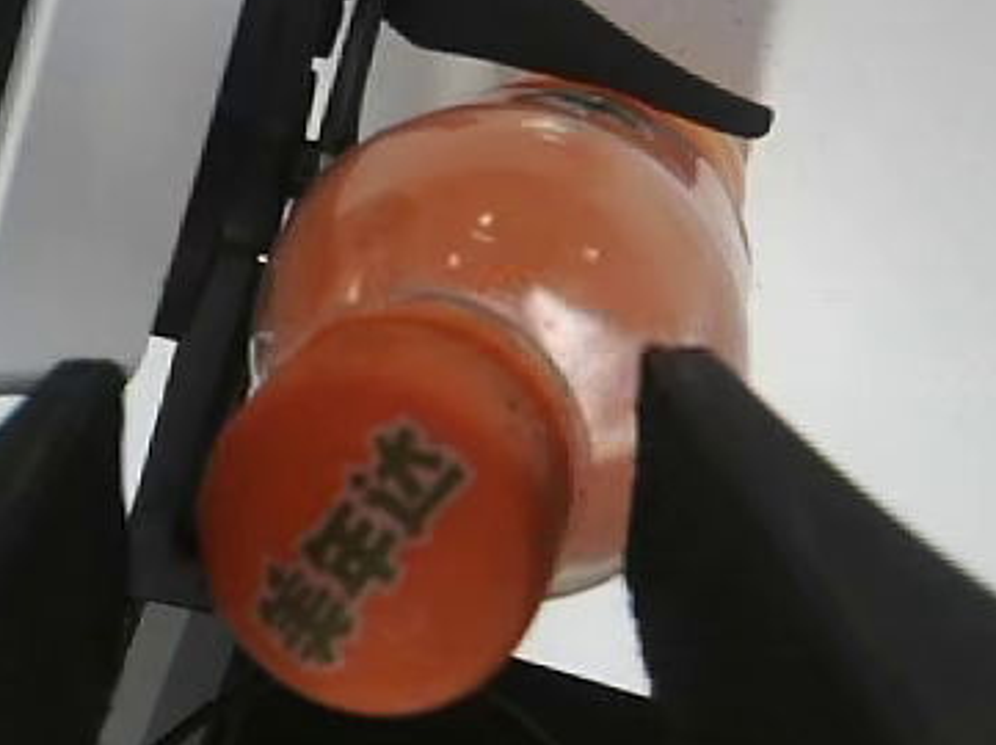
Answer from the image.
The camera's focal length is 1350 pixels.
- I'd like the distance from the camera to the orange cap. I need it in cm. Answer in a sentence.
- Along the camera's viewing axis, the orange cap is 11 cm out.
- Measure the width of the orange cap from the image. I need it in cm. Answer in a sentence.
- The breadth of the orange cap is about 3 cm.
